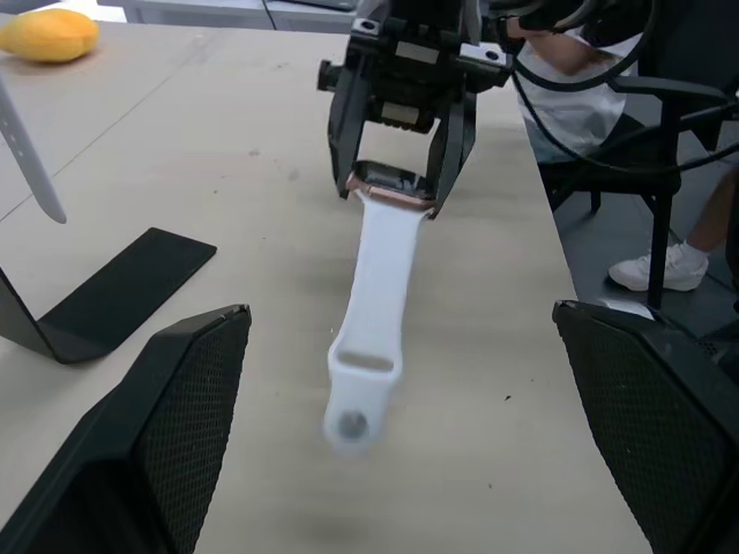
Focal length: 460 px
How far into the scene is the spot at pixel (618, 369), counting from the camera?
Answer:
7.8 cm
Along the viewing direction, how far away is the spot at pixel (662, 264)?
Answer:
93.4 cm
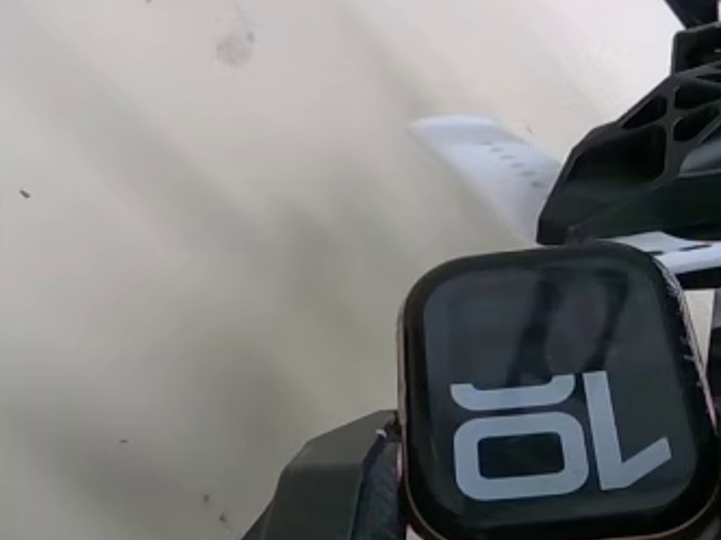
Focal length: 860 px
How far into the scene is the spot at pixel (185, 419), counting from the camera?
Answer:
17.4 cm
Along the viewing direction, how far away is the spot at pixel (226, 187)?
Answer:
21.2 cm
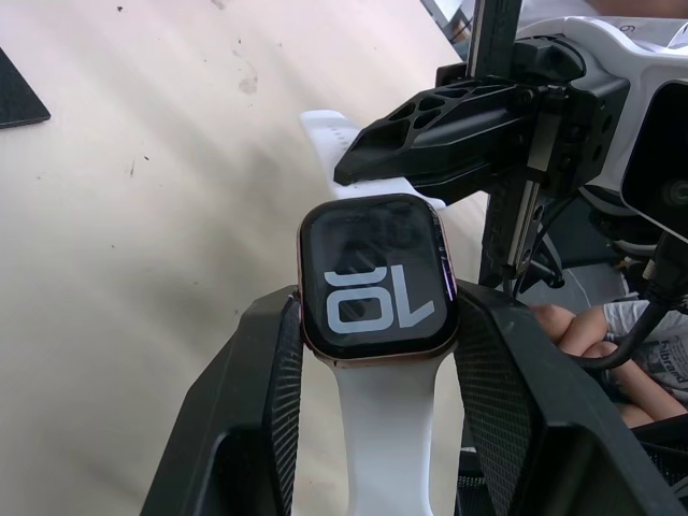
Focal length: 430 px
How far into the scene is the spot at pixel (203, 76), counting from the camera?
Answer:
21.1 cm
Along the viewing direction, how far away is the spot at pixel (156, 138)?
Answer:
17.9 cm
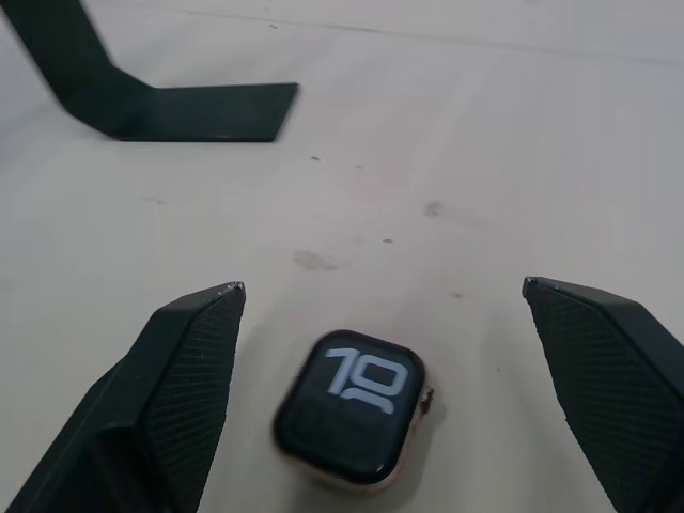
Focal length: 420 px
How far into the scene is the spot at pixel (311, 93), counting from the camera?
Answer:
24.8 cm
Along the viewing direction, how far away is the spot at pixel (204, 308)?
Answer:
7.9 cm
